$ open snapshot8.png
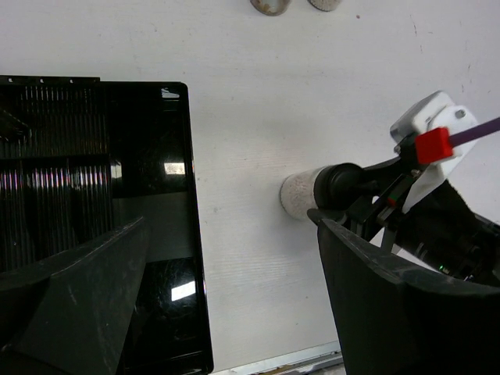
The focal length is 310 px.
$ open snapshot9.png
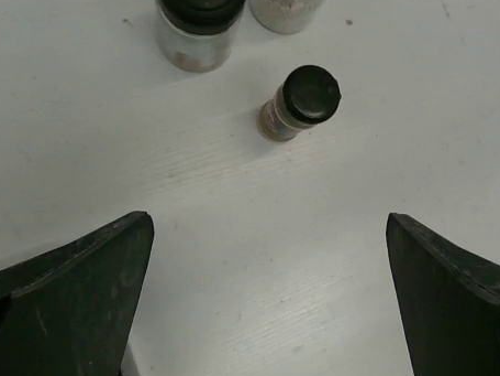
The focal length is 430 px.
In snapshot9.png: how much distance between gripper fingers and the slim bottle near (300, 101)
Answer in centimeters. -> Roughly 15.7 centimeters
